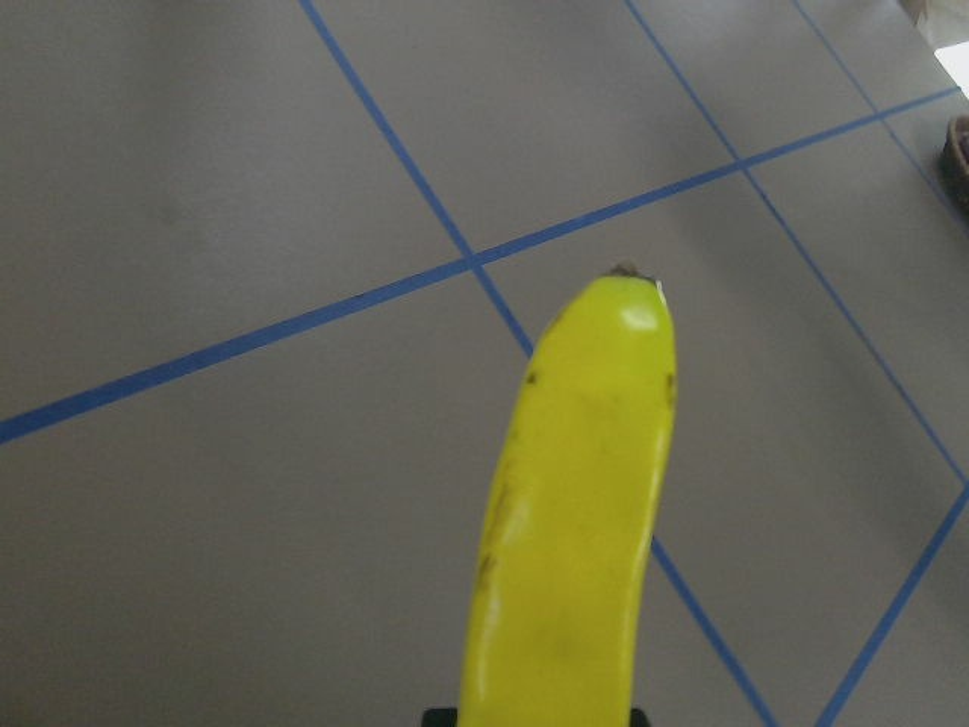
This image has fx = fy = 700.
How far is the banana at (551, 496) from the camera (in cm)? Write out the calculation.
Actual size ≈ 3.1 cm
Edges: (493, 488), (654, 512)
Size in the image = √((654 - 493)² + (512 - 488)²) = 163 px
Distance = focal length · actual size / size in the image = 700 · 3.1 / 163 = 13.3 cm
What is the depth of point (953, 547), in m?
0.638
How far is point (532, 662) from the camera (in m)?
0.122
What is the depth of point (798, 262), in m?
0.710
